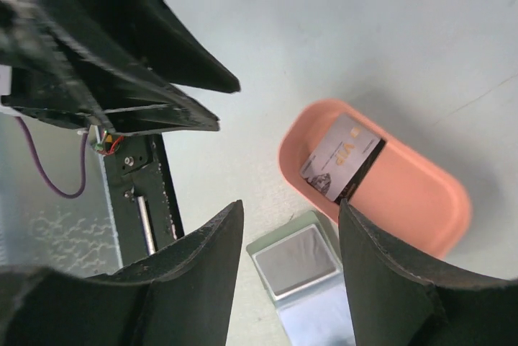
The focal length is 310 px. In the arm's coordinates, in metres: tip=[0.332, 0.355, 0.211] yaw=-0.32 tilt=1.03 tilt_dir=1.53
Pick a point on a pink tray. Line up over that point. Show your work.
Pink tray: pixel (412, 198)
Going straight down, the gripper lands at: (369, 201)
Gap right in the picture: about 0.043 m
Gap up in the picture: about 0.003 m
Picture right, in the arm's axes = (cos(yaw), sin(yaw)) = (cos(-0.32), sin(-0.32)) = (0.949, -0.315)
Picture up, in the arm's axes = (-sin(yaw), cos(yaw)) = (0.315, 0.949)
Move = gap right * picture right + gap up * picture up = 0.043 * (0.949, -0.315) + 0.003 * (0.315, 0.949) = (0.042, -0.011) m
Goal = tip + move = (0.332, 0.355) + (0.042, -0.011) = (0.374, 0.344) m
Length of the move = sqrt(0.042^2 + (-0.011)^2) = 0.043 m
Lined up already (within 0.02 m)? 0.043 >= 0.02, so no
